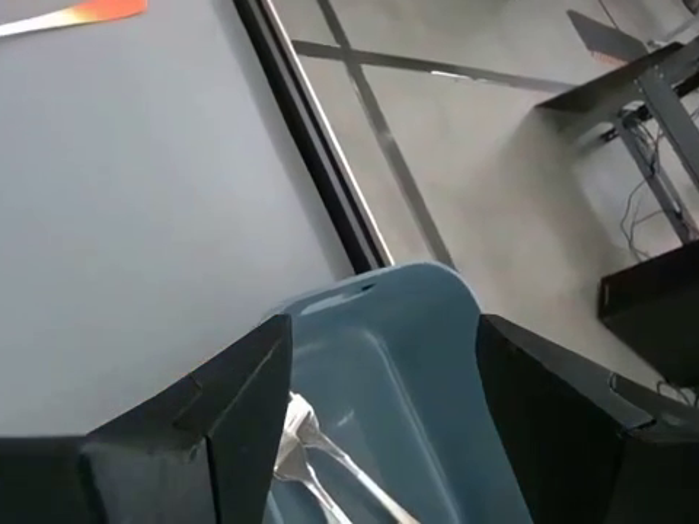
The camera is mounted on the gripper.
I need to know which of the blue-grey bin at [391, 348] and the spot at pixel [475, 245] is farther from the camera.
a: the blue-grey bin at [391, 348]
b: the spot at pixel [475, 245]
b
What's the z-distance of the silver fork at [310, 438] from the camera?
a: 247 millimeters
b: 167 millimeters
a
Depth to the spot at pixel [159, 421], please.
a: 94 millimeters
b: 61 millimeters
b
